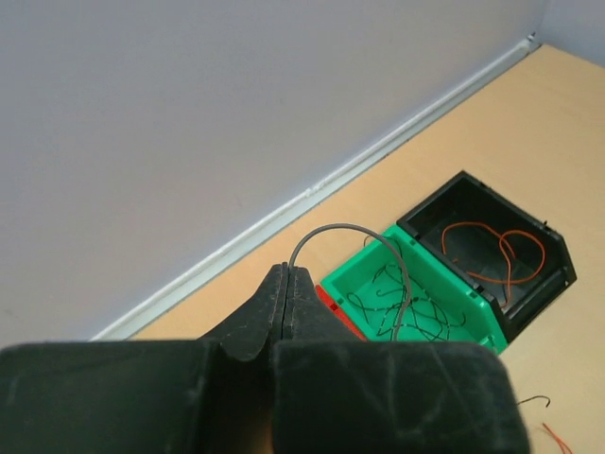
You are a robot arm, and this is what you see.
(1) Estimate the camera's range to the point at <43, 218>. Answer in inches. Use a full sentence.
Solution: The range from the camera to the point at <43, 218> is 15.0 inches.
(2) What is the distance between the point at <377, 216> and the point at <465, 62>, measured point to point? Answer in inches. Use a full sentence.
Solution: In the real scene, the point at <377, 216> and the point at <465, 62> are separated by 13.4 inches, point to point.
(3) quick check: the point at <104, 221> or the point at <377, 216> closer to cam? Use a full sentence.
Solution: The point at <104, 221> and the point at <377, 216> differ in depth, and the closer of them is the point at <104, 221>.
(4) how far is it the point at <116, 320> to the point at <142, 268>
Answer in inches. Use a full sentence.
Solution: The distance from the point at <116, 320> to the point at <142, 268> is 4.0 inches.
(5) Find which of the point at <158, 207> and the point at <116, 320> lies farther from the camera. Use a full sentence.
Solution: For the point at <158, 207> versus the point at <116, 320>, the deeper object is the point at <116, 320>.
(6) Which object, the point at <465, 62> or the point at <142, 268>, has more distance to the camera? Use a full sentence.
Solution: Ranking the point at <465, 62> and the point at <142, 268> by depth, the farther comes out as the point at <465, 62>.
